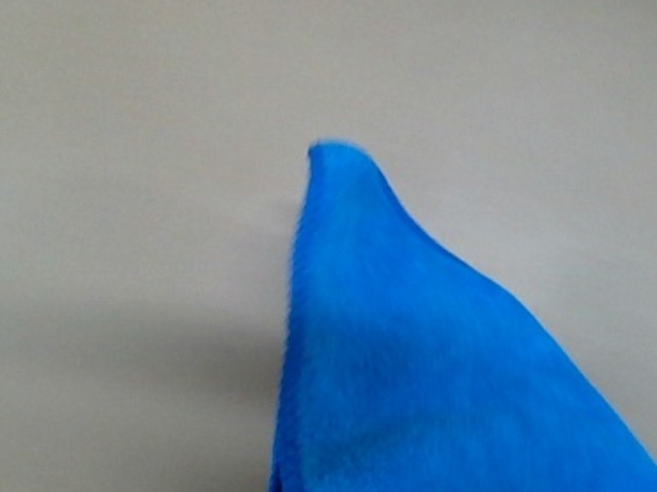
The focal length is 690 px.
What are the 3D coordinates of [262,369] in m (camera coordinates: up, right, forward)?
(-0.062, -0.033, 0.344)

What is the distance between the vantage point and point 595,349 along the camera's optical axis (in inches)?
13.05

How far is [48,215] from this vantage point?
359mm

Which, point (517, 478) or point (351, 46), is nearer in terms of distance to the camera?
point (517, 478)

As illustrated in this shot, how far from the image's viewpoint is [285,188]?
351 mm

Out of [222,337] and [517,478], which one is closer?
[517,478]

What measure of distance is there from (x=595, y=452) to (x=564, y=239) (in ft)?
0.442

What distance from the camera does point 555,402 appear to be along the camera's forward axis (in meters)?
0.242

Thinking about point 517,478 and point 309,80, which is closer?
point 517,478

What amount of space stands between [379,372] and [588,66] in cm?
21.2

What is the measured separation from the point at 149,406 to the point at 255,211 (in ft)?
0.370

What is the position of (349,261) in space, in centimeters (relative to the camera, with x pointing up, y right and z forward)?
(-0.6, 0.8, 27.1)

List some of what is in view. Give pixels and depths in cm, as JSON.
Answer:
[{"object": "towel", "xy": [475, 453], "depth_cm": 20.6}]

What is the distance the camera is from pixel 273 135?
0.354 meters

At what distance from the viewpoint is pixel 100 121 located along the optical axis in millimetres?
362

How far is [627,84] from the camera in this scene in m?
0.342

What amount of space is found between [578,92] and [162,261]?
22.5cm

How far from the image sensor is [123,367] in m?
0.349
